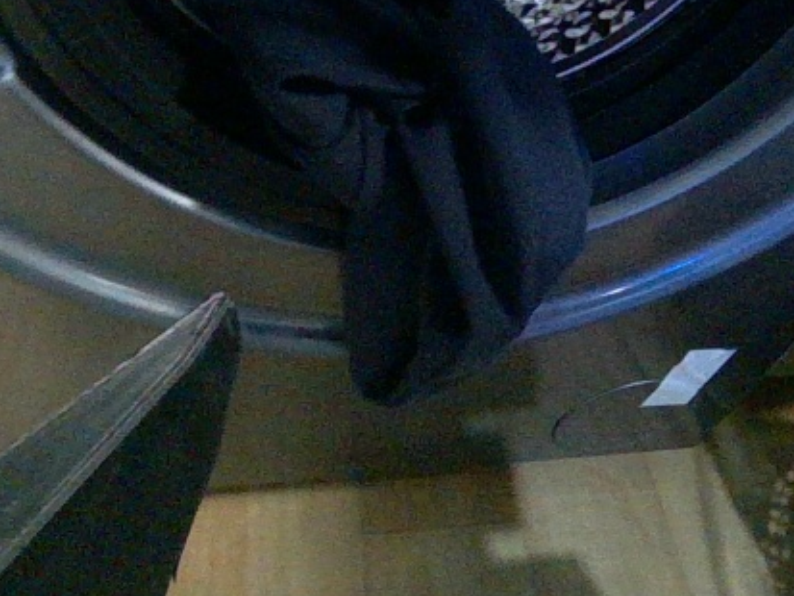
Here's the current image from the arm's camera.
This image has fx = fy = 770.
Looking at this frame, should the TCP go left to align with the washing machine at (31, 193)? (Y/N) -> Y.
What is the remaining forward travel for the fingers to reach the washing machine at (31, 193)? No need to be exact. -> 0.19 m.
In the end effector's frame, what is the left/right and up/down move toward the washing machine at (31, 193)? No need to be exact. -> Left by 0.19 m, then down by 0.09 m.
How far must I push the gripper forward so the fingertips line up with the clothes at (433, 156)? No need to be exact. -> 0.21 m.
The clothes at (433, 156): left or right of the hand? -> Left.
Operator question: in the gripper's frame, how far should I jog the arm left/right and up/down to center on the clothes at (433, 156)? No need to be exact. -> Left by 0.03 m, then down by 0.09 m.
